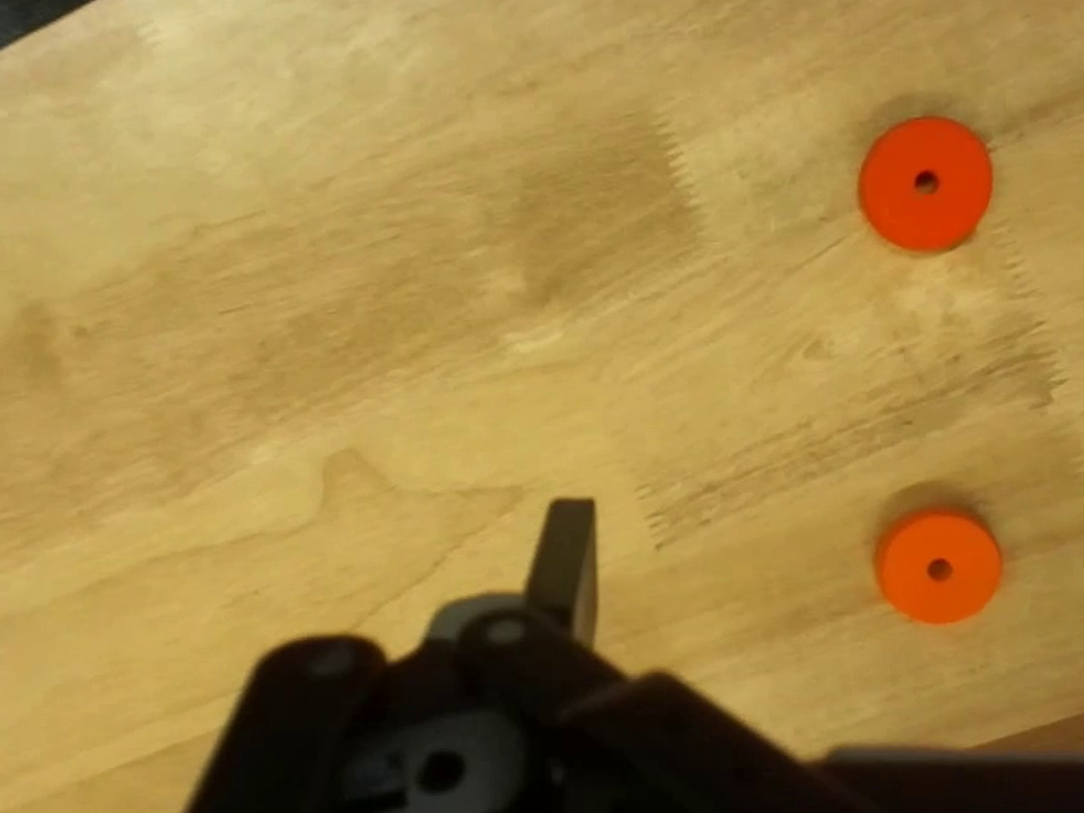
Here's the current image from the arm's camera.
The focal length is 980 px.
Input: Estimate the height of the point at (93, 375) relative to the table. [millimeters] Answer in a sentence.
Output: Relative to the table, the height of the point at (93, 375) is 0 millimeters.
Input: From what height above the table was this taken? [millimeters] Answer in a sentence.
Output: The lens's height over the table is 296 millimeters.
